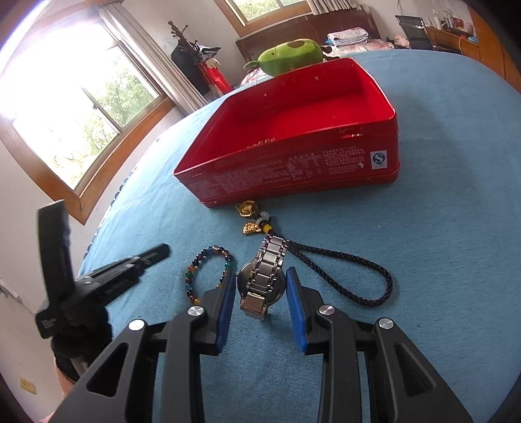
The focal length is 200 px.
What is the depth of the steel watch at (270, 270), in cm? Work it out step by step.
Physical size ≈ 5.0 cm
Opposite edges: (241, 309), (288, 247)
Size in the image = √((288 - 241)² + (309 - 247)²) = 78 px
Distance = focal length × physical size / size in the image = 200 × 5.0 / 78 = 12.8 cm
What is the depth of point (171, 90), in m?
1.52
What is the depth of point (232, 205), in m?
0.25
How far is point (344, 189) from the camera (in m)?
0.18
